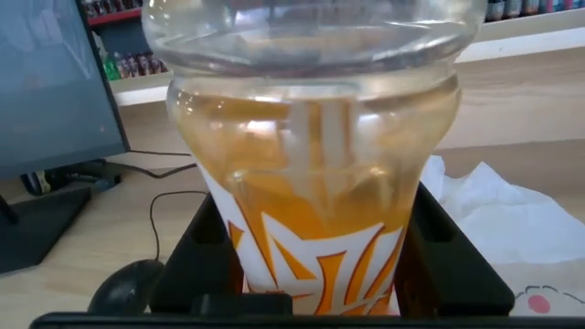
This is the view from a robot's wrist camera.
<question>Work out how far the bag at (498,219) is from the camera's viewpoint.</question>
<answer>about 19.9 centimetres</answer>
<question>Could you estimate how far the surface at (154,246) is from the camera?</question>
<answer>about 37.3 centimetres</answer>
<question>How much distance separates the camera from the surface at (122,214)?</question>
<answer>about 44.4 centimetres</answer>
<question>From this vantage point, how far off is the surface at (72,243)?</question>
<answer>about 40.2 centimetres</answer>
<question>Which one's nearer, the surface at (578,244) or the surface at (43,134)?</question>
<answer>the surface at (578,244)</answer>
